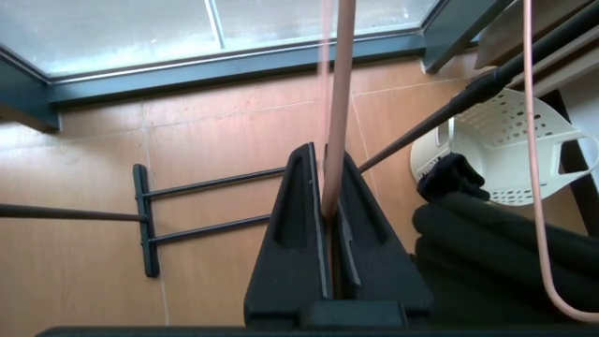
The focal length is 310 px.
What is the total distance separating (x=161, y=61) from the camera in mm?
1174

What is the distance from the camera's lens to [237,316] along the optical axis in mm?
1061

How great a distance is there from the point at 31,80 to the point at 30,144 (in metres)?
0.247

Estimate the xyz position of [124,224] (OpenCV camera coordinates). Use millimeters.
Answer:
(-625, 200, 1097)

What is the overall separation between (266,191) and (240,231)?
0.579ft

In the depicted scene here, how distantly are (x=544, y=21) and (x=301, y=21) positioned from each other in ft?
2.625

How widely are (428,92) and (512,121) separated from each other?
13.84 inches

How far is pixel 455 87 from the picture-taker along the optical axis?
1.350m

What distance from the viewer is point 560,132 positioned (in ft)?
3.246

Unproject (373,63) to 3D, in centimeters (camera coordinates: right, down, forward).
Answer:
(34.0, -46.7, 134.1)

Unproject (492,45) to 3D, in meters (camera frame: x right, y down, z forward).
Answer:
(0.779, -0.492, 1.200)

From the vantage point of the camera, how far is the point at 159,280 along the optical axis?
1.065m

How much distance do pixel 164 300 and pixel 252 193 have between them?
0.477m

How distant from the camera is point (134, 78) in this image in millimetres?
1163

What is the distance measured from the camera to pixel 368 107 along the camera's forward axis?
1.286 metres

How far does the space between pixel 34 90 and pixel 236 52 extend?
722 mm

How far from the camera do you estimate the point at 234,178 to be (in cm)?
114.4

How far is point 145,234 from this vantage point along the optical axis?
1.058 meters
